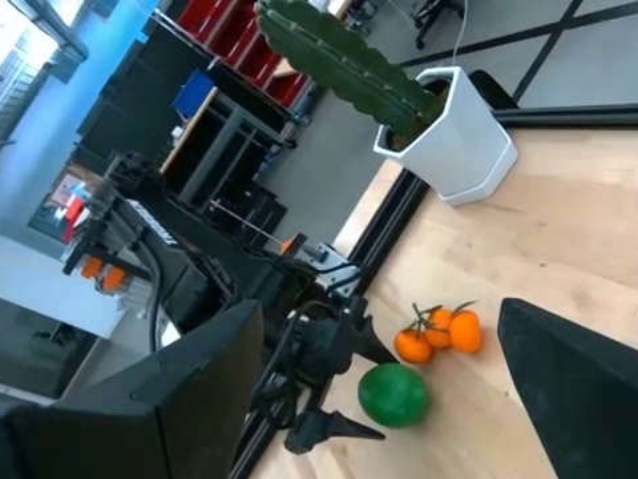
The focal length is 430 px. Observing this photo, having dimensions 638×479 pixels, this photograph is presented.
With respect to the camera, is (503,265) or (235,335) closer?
(235,335)

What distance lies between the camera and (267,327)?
0.461 metres

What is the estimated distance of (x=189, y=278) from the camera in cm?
45.3

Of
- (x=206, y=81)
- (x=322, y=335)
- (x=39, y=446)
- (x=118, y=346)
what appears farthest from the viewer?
(x=118, y=346)

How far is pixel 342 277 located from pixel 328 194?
2.433 m

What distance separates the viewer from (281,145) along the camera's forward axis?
175.28 inches

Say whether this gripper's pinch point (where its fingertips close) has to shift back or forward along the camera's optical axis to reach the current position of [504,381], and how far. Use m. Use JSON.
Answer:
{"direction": "forward", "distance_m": 0.302}

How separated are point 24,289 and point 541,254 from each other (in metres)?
5.659

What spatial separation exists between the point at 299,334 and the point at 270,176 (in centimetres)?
417.4

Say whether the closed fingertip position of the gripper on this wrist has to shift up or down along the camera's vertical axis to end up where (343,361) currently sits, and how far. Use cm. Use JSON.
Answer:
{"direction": "down", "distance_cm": 10.1}

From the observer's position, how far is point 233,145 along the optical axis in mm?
4167

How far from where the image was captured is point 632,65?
1.498m

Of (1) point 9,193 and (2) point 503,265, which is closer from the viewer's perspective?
(2) point 503,265

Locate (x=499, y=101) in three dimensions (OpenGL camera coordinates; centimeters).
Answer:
(29.0, 22.1, -67.7)

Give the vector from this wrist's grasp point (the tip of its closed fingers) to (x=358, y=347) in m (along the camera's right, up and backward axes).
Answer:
(0.030, -0.106, -0.386)

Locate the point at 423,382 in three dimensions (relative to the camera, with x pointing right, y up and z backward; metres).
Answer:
(0.115, -0.157, -0.466)

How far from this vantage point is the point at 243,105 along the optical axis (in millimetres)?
4212

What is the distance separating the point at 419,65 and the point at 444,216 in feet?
8.781

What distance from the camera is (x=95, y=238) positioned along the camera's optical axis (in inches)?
95.57

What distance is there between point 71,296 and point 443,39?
184.93 inches

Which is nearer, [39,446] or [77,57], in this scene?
[39,446]

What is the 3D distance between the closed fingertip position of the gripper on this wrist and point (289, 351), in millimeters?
358

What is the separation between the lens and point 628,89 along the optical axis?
1.462 meters

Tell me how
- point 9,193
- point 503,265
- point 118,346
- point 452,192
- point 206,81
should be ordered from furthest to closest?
point 118,346
point 9,193
point 206,81
point 452,192
point 503,265

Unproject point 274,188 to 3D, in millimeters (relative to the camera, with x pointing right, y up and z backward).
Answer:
(-433, 503, -4262)

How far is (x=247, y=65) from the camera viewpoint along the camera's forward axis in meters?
4.115

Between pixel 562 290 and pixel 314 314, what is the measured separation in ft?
0.995
